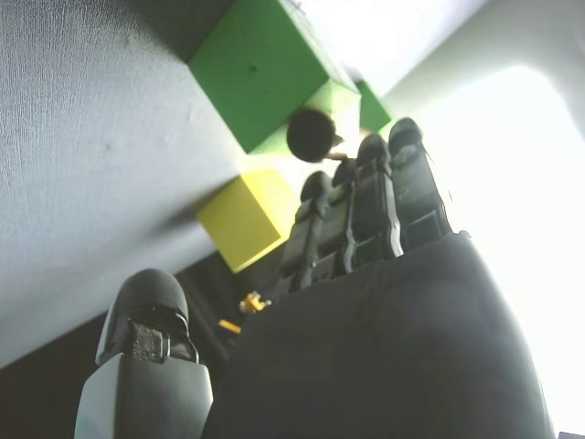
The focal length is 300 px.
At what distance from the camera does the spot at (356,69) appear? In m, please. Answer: 0.353 meters
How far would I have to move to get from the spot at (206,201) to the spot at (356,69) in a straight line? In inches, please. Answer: 10.7 inches
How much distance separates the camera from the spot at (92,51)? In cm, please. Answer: 12.9 centimeters
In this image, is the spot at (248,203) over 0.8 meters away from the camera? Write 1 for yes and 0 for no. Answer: 0
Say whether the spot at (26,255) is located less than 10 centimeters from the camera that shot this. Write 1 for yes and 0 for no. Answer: 0
